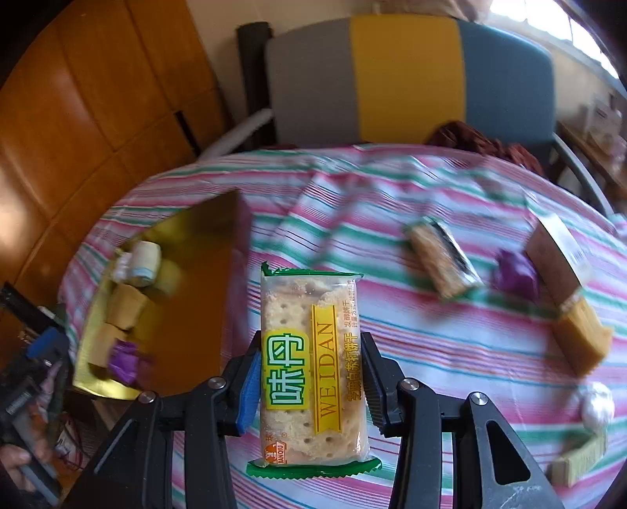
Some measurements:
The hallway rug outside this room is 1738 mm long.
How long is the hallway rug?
The hallway rug is 1738 mm long.

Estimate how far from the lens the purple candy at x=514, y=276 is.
about 0.185 metres

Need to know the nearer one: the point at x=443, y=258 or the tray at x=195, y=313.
the point at x=443, y=258

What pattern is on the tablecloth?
It has multicoloured stripes, including pink, green and white.

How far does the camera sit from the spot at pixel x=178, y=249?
about 0.350 metres

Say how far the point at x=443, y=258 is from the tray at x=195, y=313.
about 0.284 metres

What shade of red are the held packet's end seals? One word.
Green

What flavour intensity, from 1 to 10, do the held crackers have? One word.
Unknown

